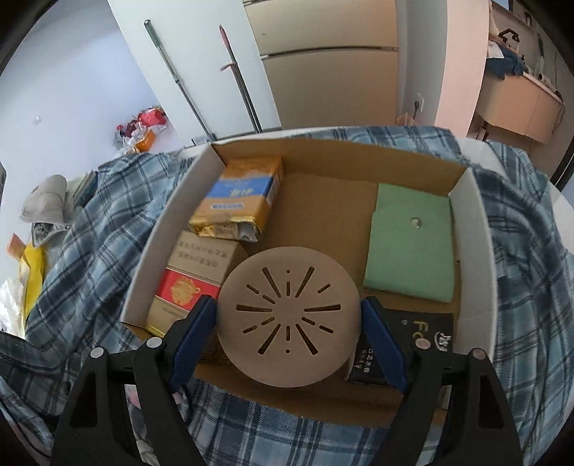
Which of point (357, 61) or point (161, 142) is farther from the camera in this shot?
point (161, 142)

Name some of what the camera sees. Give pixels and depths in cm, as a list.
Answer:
- cardboard box [169, 229]: 16.6 cm
- plaid cloth [108, 229]: 20.7 cm

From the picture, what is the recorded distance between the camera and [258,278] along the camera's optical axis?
0.12 m

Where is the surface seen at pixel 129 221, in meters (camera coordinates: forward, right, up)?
(0.222, -0.193, 0.022)

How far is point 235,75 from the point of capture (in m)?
0.83

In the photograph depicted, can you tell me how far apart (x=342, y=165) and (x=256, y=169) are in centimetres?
7.5

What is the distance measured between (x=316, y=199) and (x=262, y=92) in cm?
135.4

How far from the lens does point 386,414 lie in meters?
0.09

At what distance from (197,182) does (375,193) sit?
0.16 m

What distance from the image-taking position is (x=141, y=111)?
2158 millimetres

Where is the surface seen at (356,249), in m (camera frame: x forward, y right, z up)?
(0.158, 0.052, -0.008)

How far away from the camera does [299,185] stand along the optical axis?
19.6cm

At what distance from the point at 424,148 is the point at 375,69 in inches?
27.17

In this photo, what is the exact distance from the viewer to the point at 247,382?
4.56 inches

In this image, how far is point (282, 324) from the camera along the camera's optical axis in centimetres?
10.8

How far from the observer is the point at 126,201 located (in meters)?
0.23

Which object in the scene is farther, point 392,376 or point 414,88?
point 414,88

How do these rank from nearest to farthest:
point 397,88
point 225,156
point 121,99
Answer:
point 225,156
point 397,88
point 121,99
